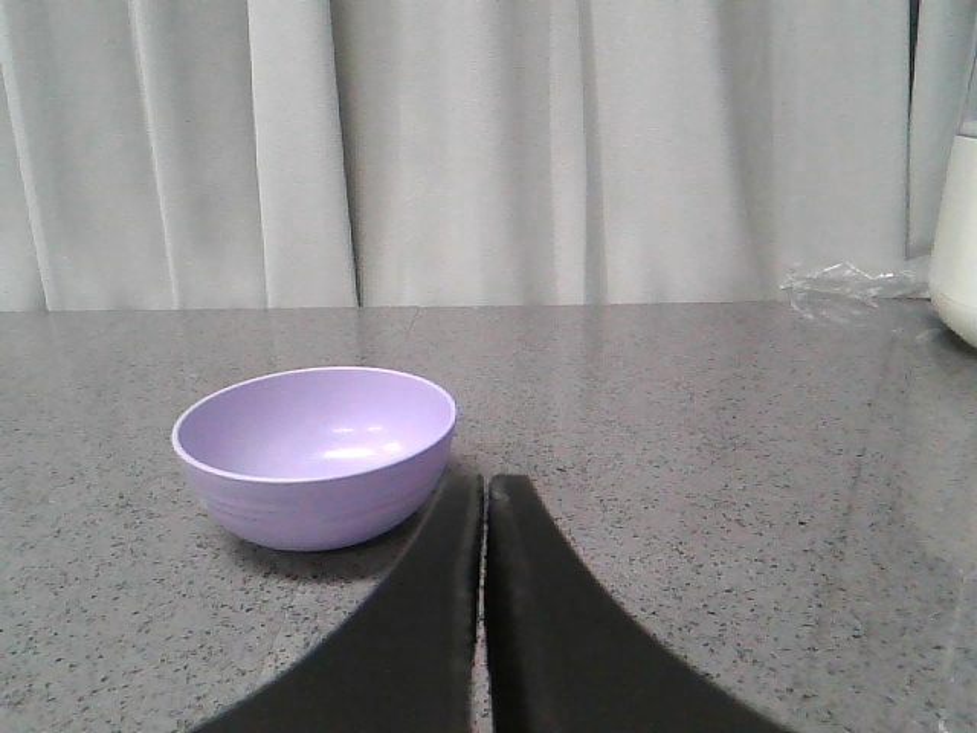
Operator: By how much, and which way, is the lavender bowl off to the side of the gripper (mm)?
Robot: That's 94 millimetres to the left.
